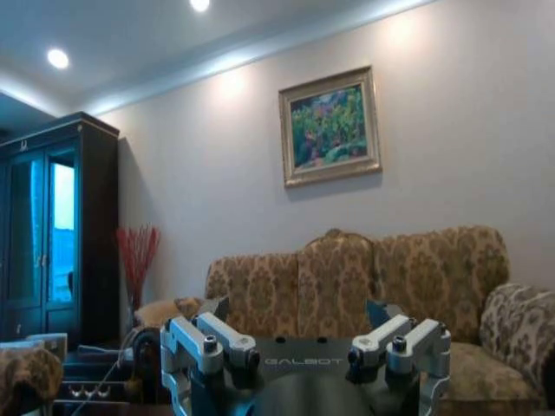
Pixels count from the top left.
### depth from camera for the dark cabinet at (51, 234)
Say it as you would aloud.
Two hundred sixty-nine centimetres

### How far into the scene is the point at (257, 106), counting from the camera? Say it as you would aloud.
Two hundred fifty-six centimetres

### Can you tell how far the point at (322, 48) is from the camera? Say it as you would aloud.
Two hundred forty-four centimetres

